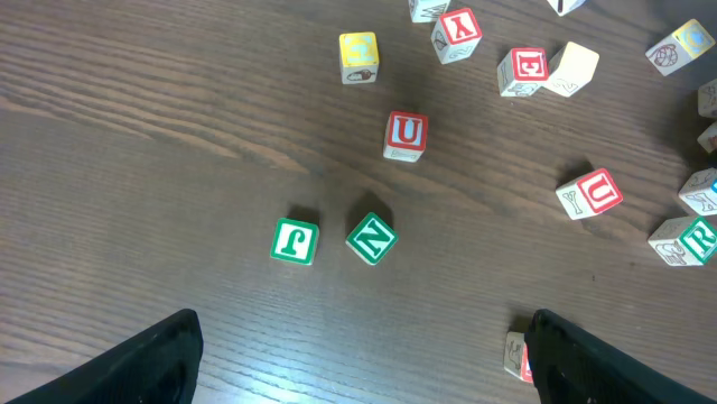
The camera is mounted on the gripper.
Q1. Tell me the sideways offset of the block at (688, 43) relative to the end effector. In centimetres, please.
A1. Maybe 28.9 centimetres to the right.

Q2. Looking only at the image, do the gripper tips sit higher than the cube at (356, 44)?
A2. No.

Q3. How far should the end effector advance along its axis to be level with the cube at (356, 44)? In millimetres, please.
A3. The cube at (356, 44) is 254 millimetres ahead.

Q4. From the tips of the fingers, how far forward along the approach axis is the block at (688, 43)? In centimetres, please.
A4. It's 27.9 centimetres.

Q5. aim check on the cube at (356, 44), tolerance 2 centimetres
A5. no

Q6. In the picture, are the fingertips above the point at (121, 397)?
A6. Yes.

